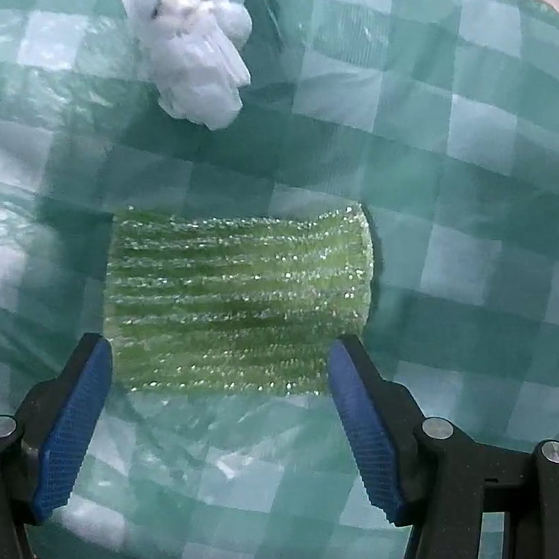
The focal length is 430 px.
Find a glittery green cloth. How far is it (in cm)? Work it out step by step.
Pixel: (242, 304)
Endpoints: (103, 304), (371, 298)
Span in pixels = √((371 − 103)² + (304 − 298)²) = 268 px
Real span ≈ 11.1 cm
Depth = focal length × real span ÷ span in pixels = 430 × 11.1 ÷ 268 = 17.8 cm
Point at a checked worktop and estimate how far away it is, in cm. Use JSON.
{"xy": [518, 230], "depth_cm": 16.0}
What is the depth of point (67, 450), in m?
0.080
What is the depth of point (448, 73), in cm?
16.4
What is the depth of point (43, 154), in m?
0.187
